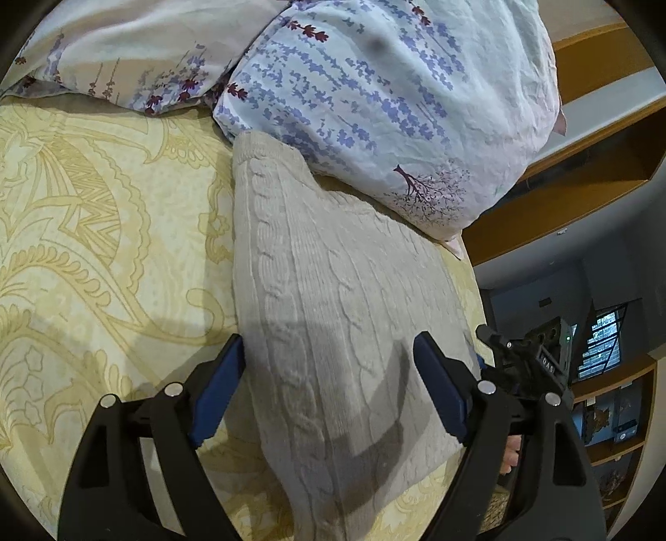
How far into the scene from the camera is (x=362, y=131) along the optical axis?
6.76 inches

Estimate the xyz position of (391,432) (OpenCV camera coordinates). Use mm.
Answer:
(29, 77, 103)

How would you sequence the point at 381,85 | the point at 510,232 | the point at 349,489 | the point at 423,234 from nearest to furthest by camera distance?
1. the point at 349,489
2. the point at 381,85
3. the point at 423,234
4. the point at 510,232

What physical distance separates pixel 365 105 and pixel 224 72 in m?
0.107

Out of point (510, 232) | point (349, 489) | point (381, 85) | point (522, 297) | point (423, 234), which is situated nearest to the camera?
point (349, 489)

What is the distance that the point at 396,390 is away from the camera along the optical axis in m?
0.115

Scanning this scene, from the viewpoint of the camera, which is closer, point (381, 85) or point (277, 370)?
point (277, 370)

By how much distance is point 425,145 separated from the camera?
0.191m

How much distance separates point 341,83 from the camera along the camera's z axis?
0.140 metres

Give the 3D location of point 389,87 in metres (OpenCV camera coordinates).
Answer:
(0.042, -0.134, 0.147)

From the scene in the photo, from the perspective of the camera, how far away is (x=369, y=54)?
12.6cm

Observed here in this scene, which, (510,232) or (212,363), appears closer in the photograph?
(212,363)

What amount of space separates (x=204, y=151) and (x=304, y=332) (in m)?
0.135

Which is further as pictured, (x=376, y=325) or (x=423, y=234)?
(x=423, y=234)

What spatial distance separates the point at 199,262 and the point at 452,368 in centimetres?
12.8

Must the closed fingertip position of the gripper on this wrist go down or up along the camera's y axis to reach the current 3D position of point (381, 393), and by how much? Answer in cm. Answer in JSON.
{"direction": "down", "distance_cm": 2.2}

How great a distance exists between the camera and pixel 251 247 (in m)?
0.115

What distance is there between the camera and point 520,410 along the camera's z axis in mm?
61

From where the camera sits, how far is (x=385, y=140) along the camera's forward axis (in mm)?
182

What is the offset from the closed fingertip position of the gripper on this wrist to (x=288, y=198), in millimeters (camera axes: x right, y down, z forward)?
(-23, -74, 3)

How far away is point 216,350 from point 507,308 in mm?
4211

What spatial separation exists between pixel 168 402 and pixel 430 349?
0.102 metres

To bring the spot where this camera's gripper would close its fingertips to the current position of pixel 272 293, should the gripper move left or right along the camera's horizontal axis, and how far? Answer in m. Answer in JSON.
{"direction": "left", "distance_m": 0.024}

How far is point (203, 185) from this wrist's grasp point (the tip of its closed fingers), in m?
0.117

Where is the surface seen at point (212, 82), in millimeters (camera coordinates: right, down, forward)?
(-84, -133, 128)

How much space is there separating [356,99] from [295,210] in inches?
3.89

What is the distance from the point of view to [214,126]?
156mm
